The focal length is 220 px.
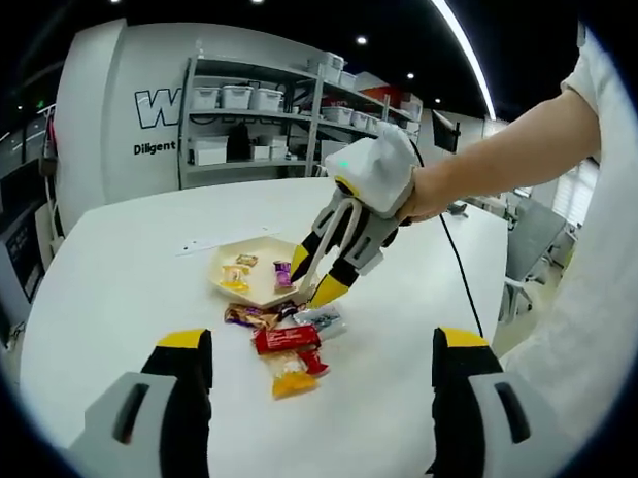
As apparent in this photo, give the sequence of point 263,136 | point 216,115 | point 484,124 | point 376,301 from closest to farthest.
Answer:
point 376,301 → point 216,115 → point 263,136 → point 484,124

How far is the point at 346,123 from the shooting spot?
2.755 metres

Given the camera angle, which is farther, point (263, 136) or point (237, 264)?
point (263, 136)

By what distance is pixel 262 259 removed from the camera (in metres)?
0.452

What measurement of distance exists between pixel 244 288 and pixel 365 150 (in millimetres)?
285

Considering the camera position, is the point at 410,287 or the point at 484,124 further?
the point at 484,124

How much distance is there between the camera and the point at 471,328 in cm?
31.9

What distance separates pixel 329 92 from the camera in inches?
105.61

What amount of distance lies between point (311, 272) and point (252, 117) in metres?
2.737

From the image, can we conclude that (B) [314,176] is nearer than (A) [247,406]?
No

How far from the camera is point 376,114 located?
355.3cm

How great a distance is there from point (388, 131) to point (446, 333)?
16.3cm

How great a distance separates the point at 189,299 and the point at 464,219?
4.130ft

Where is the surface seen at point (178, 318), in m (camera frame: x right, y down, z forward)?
(-0.221, 0.126, 0.275)

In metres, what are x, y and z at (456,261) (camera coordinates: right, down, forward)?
(0.410, 0.067, 0.558)

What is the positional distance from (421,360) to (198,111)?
2225 mm

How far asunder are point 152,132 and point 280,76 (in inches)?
67.22

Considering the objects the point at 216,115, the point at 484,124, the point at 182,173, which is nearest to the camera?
the point at 182,173

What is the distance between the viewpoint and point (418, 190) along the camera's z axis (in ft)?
0.712

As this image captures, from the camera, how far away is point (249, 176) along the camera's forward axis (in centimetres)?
265.7

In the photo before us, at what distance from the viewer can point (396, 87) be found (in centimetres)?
370.5

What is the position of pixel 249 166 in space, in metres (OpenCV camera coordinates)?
(-0.744, -0.780, 2.173)

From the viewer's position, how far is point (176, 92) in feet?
5.475
